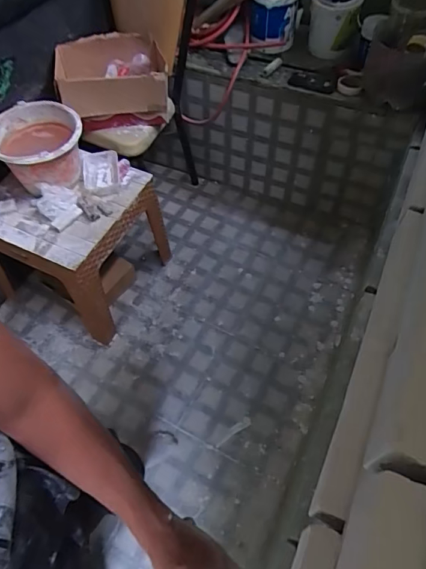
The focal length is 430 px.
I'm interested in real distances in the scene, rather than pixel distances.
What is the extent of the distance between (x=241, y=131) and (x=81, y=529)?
1651mm

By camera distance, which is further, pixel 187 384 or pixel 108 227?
pixel 187 384

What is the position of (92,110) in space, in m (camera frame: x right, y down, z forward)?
(-0.401, -0.578, 1.461)

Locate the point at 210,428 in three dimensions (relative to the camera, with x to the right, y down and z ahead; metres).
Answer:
(-0.008, 0.495, 1.464)

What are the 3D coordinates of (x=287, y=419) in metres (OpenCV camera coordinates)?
(0.254, 0.461, 1.459)

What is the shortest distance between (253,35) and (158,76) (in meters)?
0.517

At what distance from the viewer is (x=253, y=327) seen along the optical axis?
5.497ft

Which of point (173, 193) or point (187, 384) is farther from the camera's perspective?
point (173, 193)

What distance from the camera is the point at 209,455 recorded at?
4.652 ft

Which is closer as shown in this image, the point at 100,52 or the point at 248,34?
the point at 100,52

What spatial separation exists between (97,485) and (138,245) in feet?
4.933

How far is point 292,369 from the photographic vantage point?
1.569 metres

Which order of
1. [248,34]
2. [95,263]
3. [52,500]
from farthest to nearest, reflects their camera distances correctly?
[248,34] > [95,263] > [52,500]

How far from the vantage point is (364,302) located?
110.9cm

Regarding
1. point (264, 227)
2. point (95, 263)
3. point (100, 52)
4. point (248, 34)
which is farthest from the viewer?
point (264, 227)

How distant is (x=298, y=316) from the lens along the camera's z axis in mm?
1700

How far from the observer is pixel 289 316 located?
169.8 centimetres

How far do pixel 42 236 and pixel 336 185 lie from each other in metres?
1.213

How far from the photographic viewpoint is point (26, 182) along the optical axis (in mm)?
1326

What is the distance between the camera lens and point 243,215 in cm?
201.5

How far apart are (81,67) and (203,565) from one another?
159.1cm

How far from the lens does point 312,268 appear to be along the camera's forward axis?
1862 mm

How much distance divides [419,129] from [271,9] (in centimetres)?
71.0
